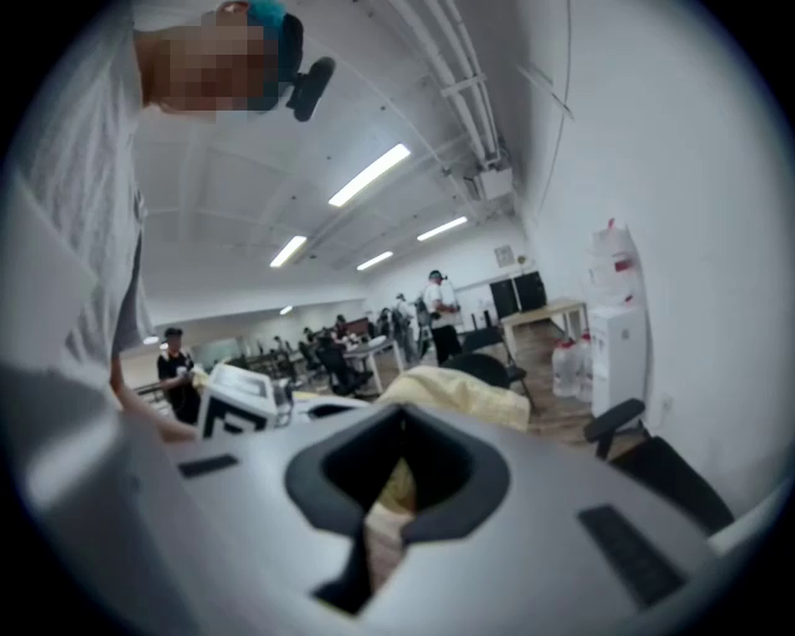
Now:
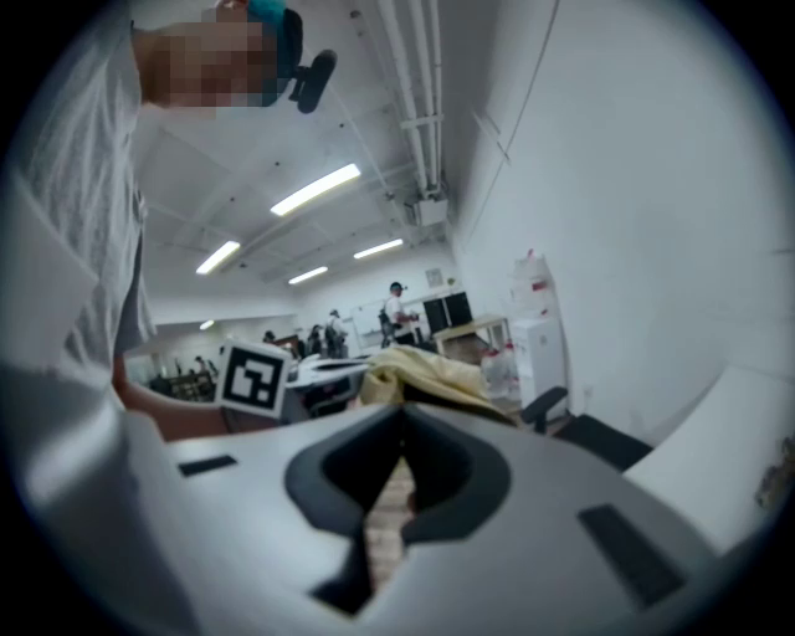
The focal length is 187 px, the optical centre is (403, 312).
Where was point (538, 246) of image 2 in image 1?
[620, 215]
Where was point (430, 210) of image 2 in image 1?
[493, 181]
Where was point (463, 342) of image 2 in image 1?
[536, 328]
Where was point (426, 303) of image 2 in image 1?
[493, 285]
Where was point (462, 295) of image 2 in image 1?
[535, 274]
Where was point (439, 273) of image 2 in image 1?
[509, 251]
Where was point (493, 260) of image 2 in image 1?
[569, 233]
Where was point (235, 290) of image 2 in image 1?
[308, 278]
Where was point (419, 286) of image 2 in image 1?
[488, 266]
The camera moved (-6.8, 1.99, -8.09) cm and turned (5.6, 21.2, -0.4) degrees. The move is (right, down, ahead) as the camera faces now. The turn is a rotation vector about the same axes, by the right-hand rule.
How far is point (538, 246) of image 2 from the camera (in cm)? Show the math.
In image 1: (620, 215)
Lens distortion: too large to triangulate
Depth: about 118.2 cm
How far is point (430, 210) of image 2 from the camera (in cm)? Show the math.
In image 1: (493, 181)
Lens distortion: too large to triangulate
Depth: about 314.3 cm
